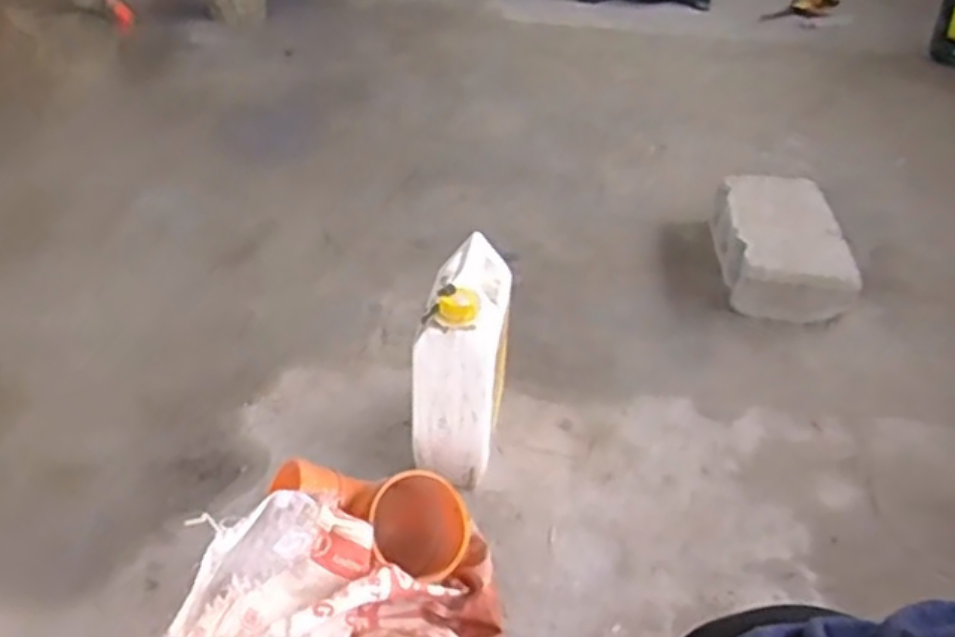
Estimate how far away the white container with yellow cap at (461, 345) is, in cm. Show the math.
Edge pixels: (476, 231), (453, 484)
True span ≈ 32.4 cm
Apparent span = √((476 − 453)² + (484 − 231)²) = 254 px
Focal length ≈ 910 px
Depth = focal length × true span / apparent span = 910 × 32.4 / 254 = 116.1 cm
